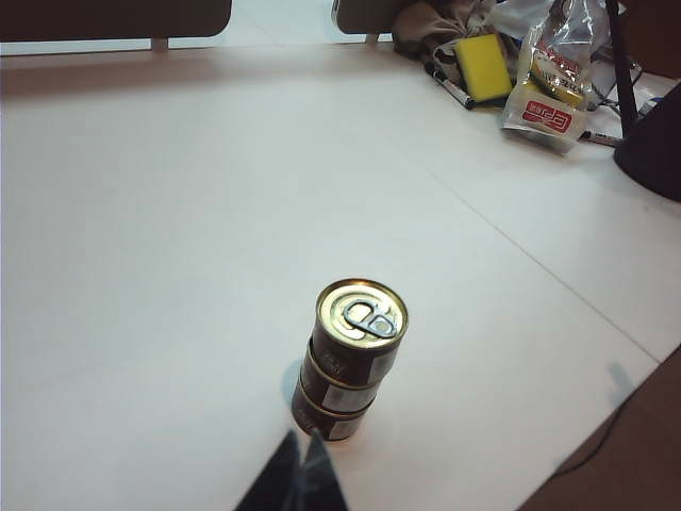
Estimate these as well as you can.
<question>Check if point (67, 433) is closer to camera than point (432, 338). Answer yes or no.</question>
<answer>yes</answer>
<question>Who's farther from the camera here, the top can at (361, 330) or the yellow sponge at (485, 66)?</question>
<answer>the yellow sponge</answer>
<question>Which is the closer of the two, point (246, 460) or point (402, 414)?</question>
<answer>point (246, 460)</answer>
